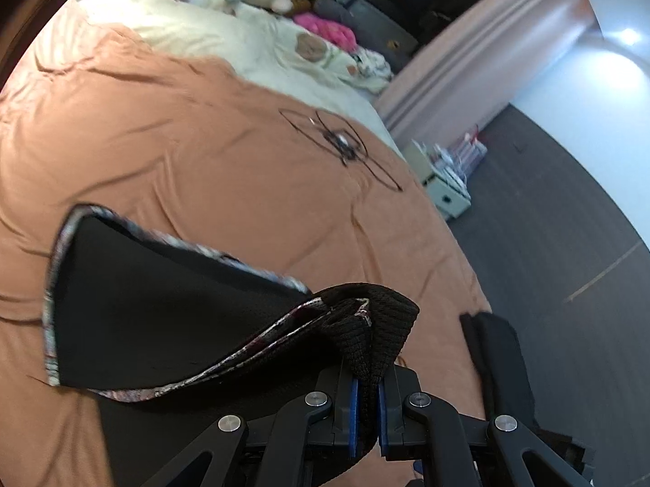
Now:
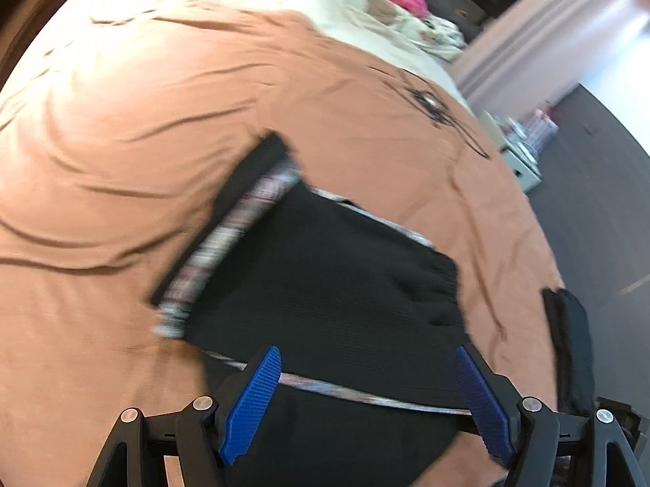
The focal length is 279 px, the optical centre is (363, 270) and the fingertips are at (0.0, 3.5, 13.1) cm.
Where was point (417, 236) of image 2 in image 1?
[293, 281]
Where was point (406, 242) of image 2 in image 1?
[277, 289]
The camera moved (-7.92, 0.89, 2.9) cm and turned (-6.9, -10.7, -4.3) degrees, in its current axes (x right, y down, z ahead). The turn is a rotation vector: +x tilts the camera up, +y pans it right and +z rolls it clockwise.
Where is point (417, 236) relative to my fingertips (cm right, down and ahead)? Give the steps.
Match in image 1: (293, 281)
Lens distortion: small
Without the rotation = (293, 281) rotated by (6.9, 10.7, 4.3) degrees = (347, 244)
Parallax in x = 347 − 417 = -70 px
Pixels from centre = 347 − 363 = -16 px
Depth = (focal length × move right − pixels from centre × move ahead) ÷ parallax = (279 × (-7.92) − (-16) × 2.9) ÷ (-70) = (-2209.68 − (-46.4)) ÷ (-70) = -2163.28 ÷ (-70) = 30.9 cm
Right of the camera ≈ 6.1 cm
Down from the camera ≈ -3.9 cm
Offset = (right, down, depth) − fingertips = (6.1, -3.9, 30.9) − (0.0, 3.5, 13.1) = (6.1, -7.4, 17.8) cm
If I closed now, would that point be between the fingertips? no
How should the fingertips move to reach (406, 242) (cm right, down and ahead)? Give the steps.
Match in image 1: (277, 289)
Lens distortion: small
Without the rotation = (277, 289) rotated by (6.9, 10.7, 4.3) degrees = (332, 251)
Parallax in x = 332 − 406 = -74 px
Pixels from centre = 332 − 363 = -31 px
Depth = (focal length × move right − pixels from centre × move ahead) ÷ parallax = (279 × (-7.92) − (-31) × 2.9) ÷ (-74) = (-2209.68 − (-89.9)) ÷ (-74) = -2119.78 ÷ (-74) = 28.6 cm
Right of the camera = (x − centre x) × depth ÷ focal length = (406 − 363) × 28.6 ÷ 279 = 4.4 cm
Down from the camera = (y − centre y) × depth ÷ focal length = (242 − 270) × 28.6 ÷ 279 = -2.9 cm
Offset = (right, down, depth) − fingertips = (4.4, -2.9, 28.6) − (0.0, 3.5, 13.1) = (4.4, -6.4, 15.5) cm
If I closed now, would that point be between the fingertips? no
